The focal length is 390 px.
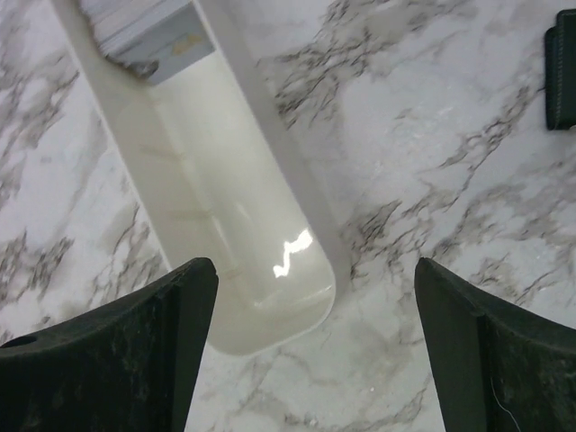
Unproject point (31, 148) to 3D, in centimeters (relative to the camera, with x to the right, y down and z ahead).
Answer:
(-24.8, -6.6, 40.4)

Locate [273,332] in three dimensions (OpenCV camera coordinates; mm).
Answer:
(-10, 86, 289)

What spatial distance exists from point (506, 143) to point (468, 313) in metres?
0.230

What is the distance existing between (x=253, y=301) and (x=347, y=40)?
22.6 centimetres

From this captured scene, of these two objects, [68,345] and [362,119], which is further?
[362,119]

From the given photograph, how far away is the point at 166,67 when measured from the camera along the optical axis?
33.9 centimetres

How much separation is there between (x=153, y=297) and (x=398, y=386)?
0.255 meters

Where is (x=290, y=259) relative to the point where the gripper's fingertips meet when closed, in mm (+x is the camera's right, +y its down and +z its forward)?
(-7, 16, 174)

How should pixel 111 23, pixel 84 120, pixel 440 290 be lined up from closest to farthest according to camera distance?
pixel 440 290
pixel 111 23
pixel 84 120

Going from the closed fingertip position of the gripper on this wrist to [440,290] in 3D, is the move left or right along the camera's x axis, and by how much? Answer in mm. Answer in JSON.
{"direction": "right", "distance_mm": 36}

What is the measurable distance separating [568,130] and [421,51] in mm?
121

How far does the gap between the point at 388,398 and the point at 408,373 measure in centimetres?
2.7

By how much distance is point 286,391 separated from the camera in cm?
32.8

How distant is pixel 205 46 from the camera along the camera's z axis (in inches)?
12.98

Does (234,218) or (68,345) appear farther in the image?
(234,218)

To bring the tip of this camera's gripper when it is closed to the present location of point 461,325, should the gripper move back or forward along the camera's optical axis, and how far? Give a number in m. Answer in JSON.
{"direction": "back", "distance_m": 0.055}

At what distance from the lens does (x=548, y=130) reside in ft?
0.858

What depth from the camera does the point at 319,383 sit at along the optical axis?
0.319 metres

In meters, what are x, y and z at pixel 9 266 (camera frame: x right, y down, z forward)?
(-0.277, 0.051, 0.416)

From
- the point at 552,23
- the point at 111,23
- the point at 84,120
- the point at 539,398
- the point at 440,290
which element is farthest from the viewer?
the point at 84,120

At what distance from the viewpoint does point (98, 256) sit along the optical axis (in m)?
0.382

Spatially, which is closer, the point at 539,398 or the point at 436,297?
the point at 539,398

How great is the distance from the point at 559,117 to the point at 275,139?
19.4cm

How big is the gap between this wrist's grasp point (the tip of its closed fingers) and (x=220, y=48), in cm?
17.0

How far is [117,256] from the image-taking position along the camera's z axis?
37.6 cm

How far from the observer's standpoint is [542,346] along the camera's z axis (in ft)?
0.201

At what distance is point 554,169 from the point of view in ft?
0.855
